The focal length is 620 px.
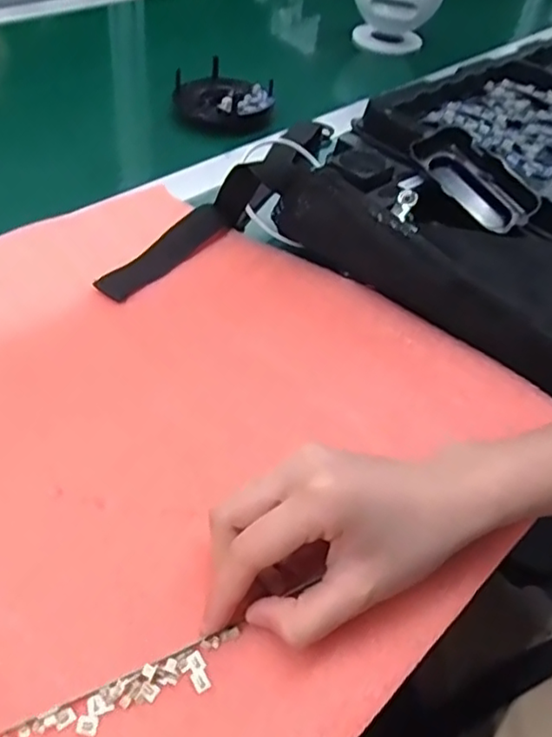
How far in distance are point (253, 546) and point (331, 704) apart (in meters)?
0.075

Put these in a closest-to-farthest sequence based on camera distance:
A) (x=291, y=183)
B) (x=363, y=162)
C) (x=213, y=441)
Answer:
1. (x=213, y=441)
2. (x=291, y=183)
3. (x=363, y=162)

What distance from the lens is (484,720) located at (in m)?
0.485

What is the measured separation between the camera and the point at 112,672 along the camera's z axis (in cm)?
26.4

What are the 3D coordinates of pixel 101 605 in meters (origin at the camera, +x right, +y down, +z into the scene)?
(-0.079, 0.108, 0.282)

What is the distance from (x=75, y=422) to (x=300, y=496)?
0.156 meters

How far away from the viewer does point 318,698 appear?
266 millimetres

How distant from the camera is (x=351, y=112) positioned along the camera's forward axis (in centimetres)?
62.0

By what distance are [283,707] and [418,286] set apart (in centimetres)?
26.8

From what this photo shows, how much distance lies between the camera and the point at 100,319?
403 millimetres

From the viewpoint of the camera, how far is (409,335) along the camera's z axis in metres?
0.422

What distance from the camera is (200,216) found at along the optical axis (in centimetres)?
48.7

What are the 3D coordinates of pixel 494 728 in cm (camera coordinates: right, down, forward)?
(16.3, 27.0, 47.8)

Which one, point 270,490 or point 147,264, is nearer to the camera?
point 270,490

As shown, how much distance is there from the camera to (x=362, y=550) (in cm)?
26.8

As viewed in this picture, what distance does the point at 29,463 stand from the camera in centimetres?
32.7

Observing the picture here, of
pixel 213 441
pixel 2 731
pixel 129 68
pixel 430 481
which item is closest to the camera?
pixel 2 731

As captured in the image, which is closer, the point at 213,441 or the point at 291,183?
the point at 213,441

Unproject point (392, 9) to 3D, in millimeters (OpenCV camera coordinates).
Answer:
(149, -459, 797)

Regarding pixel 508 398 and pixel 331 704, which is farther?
pixel 508 398

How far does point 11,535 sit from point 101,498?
45 millimetres

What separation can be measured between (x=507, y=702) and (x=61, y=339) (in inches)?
16.63

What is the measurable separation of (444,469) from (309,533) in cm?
8.0
